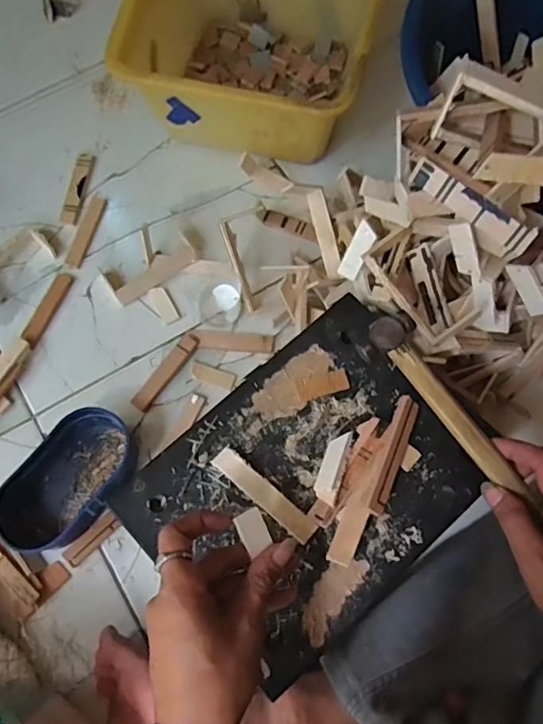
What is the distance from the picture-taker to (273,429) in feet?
1.451

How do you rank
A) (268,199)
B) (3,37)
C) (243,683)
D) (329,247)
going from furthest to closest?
(3,37)
(268,199)
(329,247)
(243,683)

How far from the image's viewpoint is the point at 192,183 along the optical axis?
689 mm

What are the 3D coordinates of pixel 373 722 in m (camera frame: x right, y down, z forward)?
(0.085, 0.299, 0.406)

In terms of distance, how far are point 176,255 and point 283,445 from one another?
0.305 m

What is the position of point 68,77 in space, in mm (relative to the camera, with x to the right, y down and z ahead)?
(-258, -356, 744)

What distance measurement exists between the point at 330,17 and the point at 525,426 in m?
0.564

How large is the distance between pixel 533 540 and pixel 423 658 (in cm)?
15.9

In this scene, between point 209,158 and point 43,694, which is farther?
point 209,158

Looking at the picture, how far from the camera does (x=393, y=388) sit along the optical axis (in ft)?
1.476

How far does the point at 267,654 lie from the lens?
383 millimetres

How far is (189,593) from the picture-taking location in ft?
1.004

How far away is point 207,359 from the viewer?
606 mm

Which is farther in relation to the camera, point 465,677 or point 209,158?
point 209,158

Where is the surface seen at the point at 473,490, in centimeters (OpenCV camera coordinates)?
(16.2, 10.5, 41.7)

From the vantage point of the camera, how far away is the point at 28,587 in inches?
20.19

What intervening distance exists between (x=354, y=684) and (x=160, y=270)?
48.0 cm

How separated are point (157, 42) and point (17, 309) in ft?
1.127

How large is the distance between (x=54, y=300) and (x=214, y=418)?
0.300 m

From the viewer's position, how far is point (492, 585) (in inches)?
17.25

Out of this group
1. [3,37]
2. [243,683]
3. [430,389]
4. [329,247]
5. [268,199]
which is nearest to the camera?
[243,683]

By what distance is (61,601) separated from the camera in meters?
0.512
